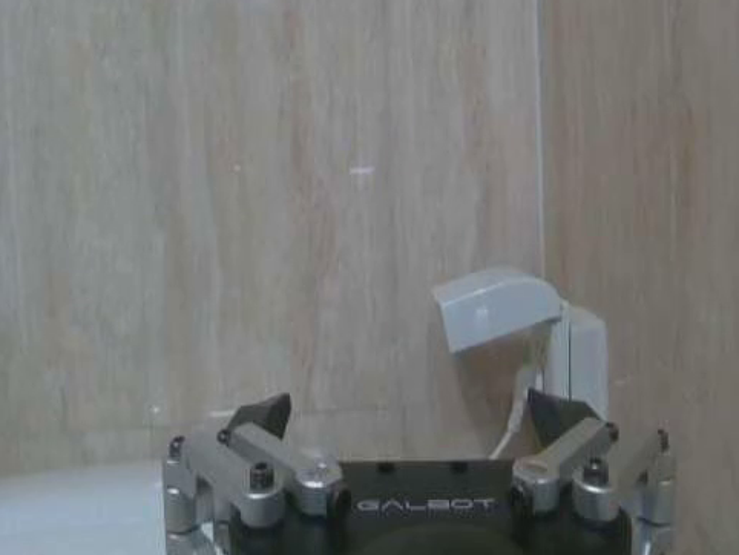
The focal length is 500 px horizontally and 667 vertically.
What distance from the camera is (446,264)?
55.7 centimetres

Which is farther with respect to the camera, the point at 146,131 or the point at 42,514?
the point at 146,131

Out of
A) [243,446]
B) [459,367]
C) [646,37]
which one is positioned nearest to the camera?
[243,446]

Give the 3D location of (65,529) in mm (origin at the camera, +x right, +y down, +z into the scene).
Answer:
(-216, 135, 368)

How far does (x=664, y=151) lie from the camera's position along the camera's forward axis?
367 mm

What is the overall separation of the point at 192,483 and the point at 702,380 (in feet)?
1.11

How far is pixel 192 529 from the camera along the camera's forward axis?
144mm

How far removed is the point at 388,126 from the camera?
56.2 centimetres

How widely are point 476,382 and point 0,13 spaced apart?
0.62 meters

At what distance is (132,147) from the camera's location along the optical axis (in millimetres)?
574

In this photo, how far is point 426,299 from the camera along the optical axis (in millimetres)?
558

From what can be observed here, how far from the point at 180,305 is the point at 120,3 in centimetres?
26.8

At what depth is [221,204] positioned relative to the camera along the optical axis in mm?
571

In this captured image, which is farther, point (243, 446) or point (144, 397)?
point (144, 397)

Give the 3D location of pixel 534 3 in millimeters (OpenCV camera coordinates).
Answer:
(193, -239, 563)

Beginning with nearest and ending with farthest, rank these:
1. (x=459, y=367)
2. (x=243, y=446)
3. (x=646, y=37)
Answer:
(x=243, y=446)
(x=646, y=37)
(x=459, y=367)

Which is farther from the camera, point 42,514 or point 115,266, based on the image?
point 115,266

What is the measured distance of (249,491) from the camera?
11.6 centimetres

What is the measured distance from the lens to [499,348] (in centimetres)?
54.8

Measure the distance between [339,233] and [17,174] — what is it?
364 millimetres

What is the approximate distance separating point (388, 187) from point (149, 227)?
0.27 meters

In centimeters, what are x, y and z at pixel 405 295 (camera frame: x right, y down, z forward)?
(4.2, 1.5, 55.7)

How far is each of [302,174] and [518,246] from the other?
9.90 inches
